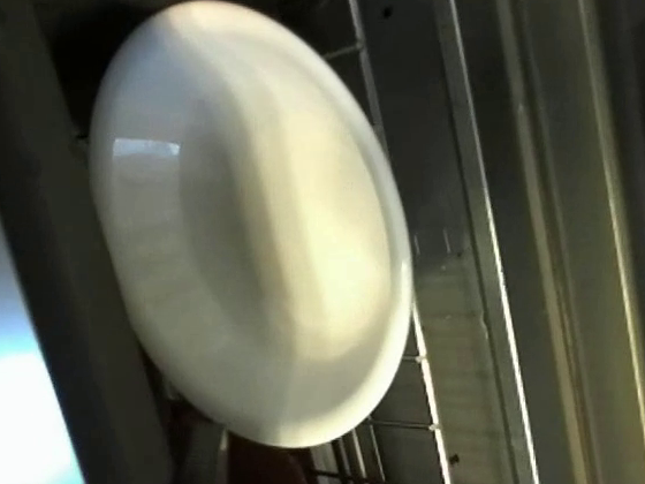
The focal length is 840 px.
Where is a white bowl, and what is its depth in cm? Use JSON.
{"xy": [251, 225], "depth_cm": 29.6}
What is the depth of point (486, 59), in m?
0.276
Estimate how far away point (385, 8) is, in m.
0.295
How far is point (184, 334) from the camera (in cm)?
30.3
